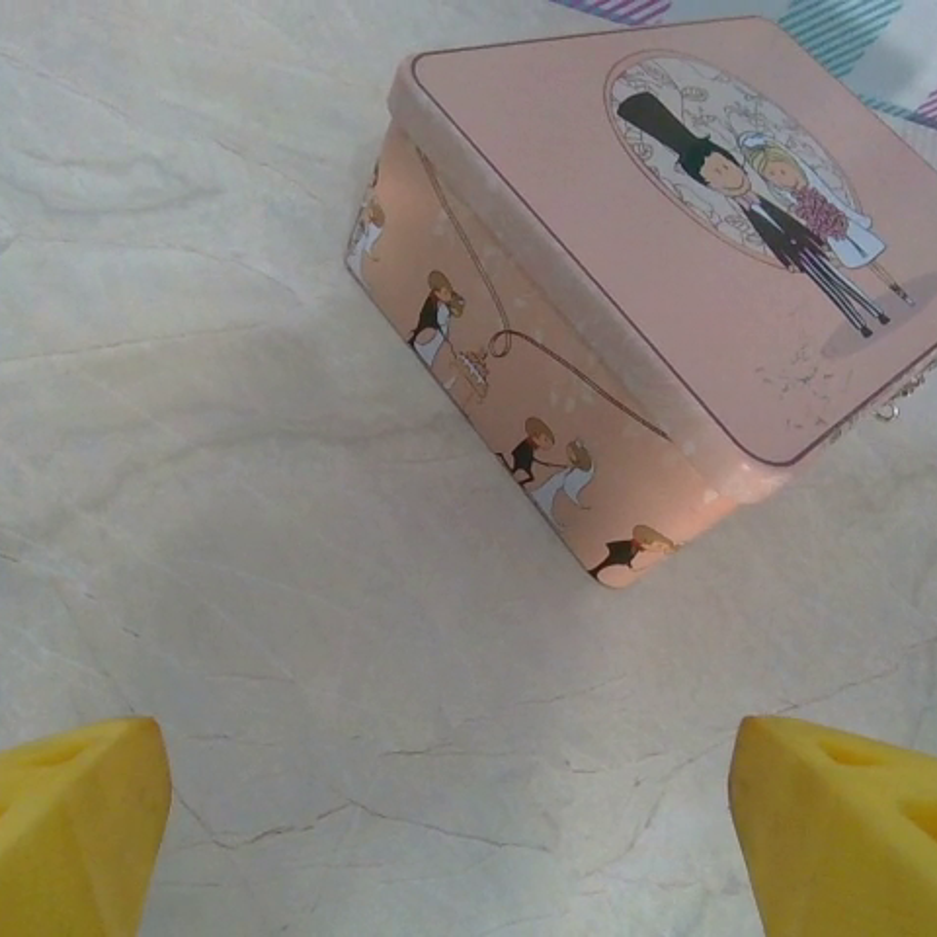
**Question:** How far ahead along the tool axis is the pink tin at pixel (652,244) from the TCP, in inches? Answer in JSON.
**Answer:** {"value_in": 7.0}

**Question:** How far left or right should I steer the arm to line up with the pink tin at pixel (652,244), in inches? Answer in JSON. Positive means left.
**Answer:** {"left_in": -2.6}

